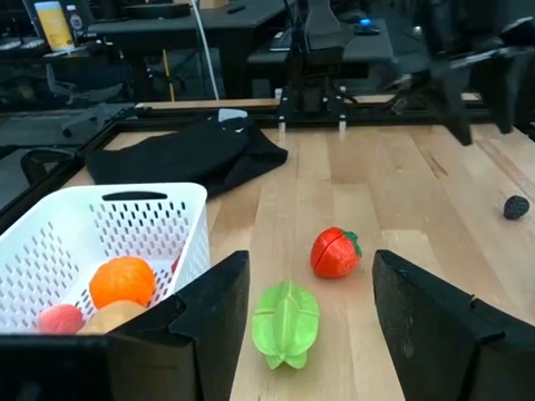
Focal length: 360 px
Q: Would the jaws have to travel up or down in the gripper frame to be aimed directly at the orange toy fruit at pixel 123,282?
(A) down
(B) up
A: A
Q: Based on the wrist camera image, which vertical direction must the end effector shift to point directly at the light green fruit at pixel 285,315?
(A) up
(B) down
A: B
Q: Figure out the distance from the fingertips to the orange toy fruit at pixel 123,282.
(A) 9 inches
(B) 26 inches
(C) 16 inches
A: A
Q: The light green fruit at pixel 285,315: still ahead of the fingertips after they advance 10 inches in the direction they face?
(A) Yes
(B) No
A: B
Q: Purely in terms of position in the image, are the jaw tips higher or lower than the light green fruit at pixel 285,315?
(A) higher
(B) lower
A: A
